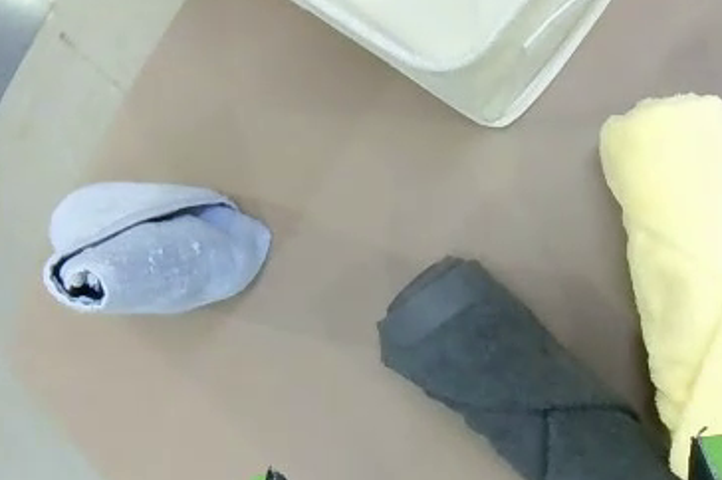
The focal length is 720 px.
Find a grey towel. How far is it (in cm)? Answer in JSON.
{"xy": [463, 338], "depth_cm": 39.5}
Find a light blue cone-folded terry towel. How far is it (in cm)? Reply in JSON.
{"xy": [141, 248], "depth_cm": 37.6}
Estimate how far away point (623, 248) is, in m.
0.448
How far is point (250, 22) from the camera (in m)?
0.510
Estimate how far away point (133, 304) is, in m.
0.372
